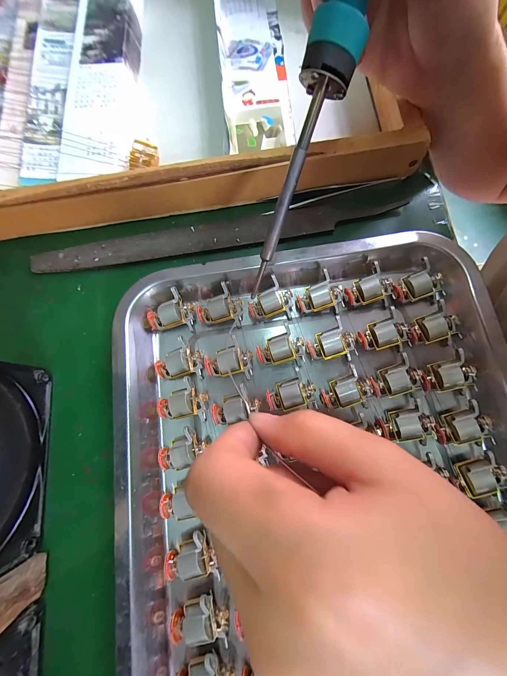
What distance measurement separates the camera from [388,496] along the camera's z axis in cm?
6.9

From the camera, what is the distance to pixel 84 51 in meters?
0.243

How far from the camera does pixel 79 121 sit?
8.77 inches

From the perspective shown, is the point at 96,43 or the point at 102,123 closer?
the point at 102,123

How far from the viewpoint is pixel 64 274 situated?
22.2 cm

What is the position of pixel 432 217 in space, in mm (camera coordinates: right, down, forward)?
(148, -99, 209)

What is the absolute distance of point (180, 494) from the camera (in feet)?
0.551

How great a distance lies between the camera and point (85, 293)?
22.0 centimetres

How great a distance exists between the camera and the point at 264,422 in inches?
4.26

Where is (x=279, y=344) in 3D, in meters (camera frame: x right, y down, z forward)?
(0.019, 0.004, 0.181)

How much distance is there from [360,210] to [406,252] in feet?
0.167

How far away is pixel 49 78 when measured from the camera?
233 millimetres

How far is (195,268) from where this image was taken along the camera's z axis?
7.75 inches

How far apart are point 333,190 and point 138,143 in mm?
174

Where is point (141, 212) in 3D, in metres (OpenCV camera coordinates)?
(-0.091, -0.103, 0.218)

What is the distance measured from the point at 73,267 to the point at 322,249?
19.8cm

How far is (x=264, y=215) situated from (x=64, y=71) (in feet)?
0.728

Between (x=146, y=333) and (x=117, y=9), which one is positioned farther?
(x=117, y=9)

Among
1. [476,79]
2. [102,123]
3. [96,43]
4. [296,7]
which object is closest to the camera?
[476,79]

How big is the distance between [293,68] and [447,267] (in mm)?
238

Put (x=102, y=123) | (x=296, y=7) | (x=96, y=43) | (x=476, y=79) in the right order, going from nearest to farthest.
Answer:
1. (x=476, y=79)
2. (x=102, y=123)
3. (x=96, y=43)
4. (x=296, y=7)

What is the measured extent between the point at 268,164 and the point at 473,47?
12.5cm

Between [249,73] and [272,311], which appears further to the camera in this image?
[249,73]
